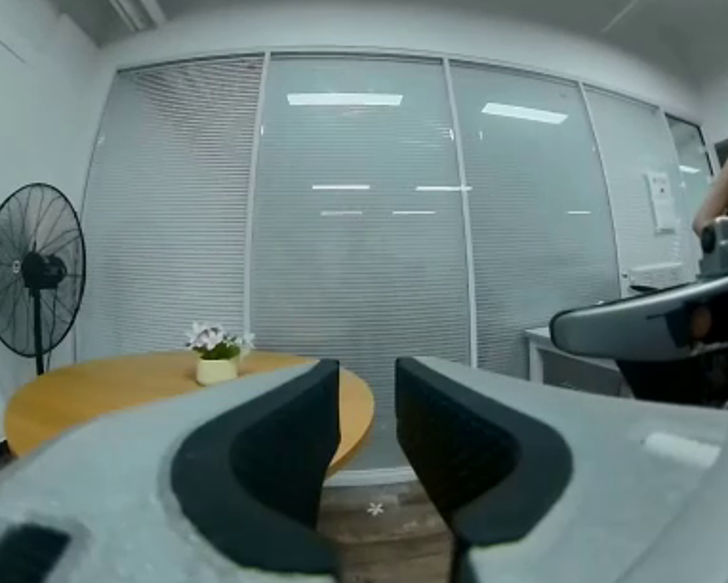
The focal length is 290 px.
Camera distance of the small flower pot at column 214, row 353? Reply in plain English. The camera is separated from the small flower pot at column 214, row 353 by 0.83 m.
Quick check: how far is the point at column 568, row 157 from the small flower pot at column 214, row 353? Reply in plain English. The vector from the point at column 568, row 157 to the small flower pot at column 214, row 353 has a length of 2.16 m.
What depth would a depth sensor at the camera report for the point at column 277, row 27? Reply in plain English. The depth of the point at column 277, row 27 is 1.24 m.
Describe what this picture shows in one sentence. A gripper with dark jaws reaches into an office-like room with a round wooden table holding potted flowers, a black fan on the left and glass partitions with blinds behind.
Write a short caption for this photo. A gripper's view of a room with glass partition walls.
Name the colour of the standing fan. The fan is black.
